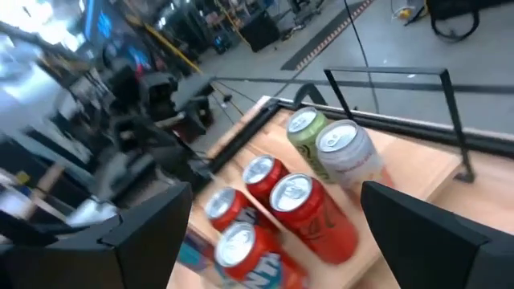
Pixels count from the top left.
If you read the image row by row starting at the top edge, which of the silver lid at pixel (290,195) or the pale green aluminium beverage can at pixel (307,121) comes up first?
the pale green aluminium beverage can
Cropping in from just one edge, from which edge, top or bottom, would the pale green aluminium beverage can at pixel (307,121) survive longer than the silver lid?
bottom
